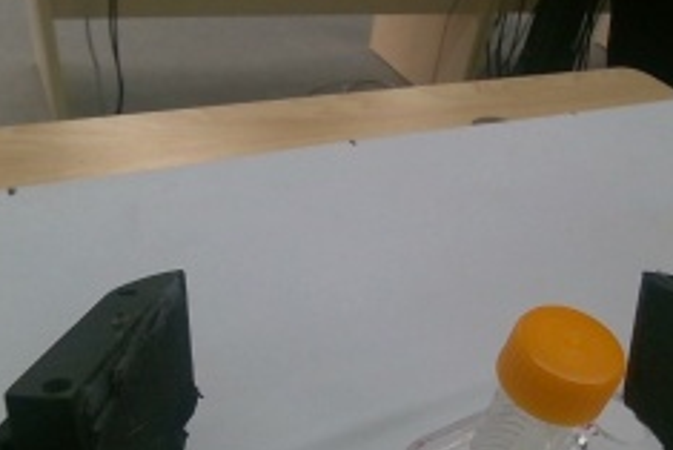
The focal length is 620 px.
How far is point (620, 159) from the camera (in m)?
0.440
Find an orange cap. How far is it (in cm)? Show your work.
Position in the image: (562, 353)
Endpoints: (508, 339), (610, 390)
Apparent size = sqrt((610 - 508)^2 + (390 - 339)^2) = 114 px
Actual size: about 1.9 cm
Distance = focal length * actual size / apparent size = 620 * 1.9 / 114 = 10.3 cm
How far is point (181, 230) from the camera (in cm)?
31.0
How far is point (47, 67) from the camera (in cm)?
144.2
